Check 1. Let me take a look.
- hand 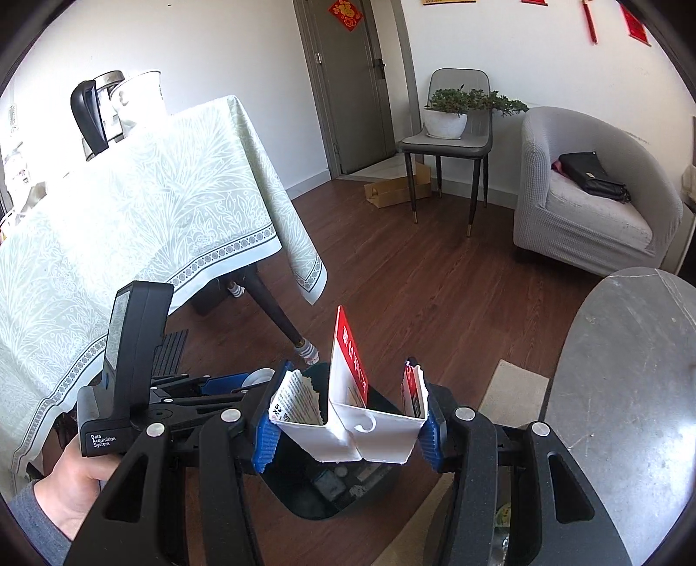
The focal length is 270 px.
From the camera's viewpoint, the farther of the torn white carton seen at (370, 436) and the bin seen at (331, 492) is the bin.
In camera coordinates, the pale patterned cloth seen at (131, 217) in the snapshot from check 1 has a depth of 10.8 inches.
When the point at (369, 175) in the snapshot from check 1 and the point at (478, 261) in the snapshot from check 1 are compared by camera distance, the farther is the point at (369, 175) in the snapshot from check 1.
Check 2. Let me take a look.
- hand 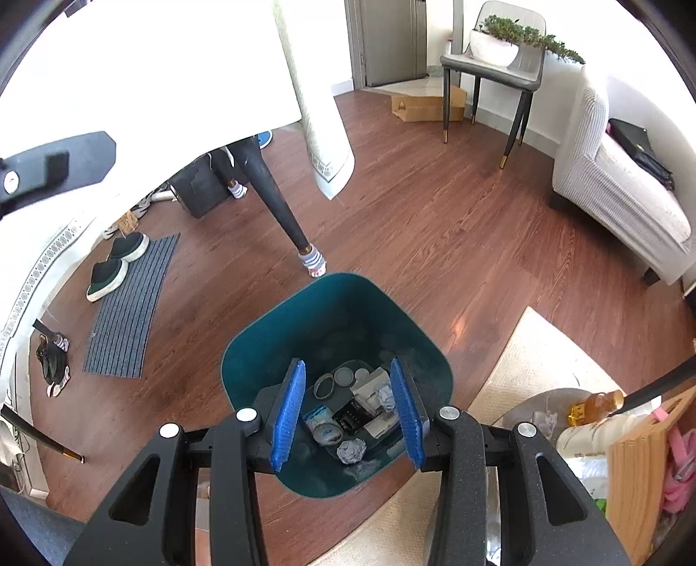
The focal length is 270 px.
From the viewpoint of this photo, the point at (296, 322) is 14.5 inches away.
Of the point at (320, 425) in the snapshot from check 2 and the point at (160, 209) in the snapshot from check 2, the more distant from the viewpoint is the point at (160, 209) in the snapshot from check 2.
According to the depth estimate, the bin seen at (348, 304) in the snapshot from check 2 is 15.4 inches from the camera.
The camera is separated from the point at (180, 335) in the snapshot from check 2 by 25.1 inches.
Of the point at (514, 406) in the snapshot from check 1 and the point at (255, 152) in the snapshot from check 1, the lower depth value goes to the point at (255, 152) in the snapshot from check 1.
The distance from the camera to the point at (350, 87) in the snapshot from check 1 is 71.1 inches.
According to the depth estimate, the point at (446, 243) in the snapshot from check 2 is 28.2 inches from the camera.
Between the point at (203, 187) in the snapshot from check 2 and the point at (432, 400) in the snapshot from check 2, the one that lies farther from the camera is the point at (203, 187) in the snapshot from check 2.
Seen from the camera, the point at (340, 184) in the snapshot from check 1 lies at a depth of 79.6 inches.
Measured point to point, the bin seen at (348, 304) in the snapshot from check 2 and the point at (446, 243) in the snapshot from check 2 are 18.1 inches apart.
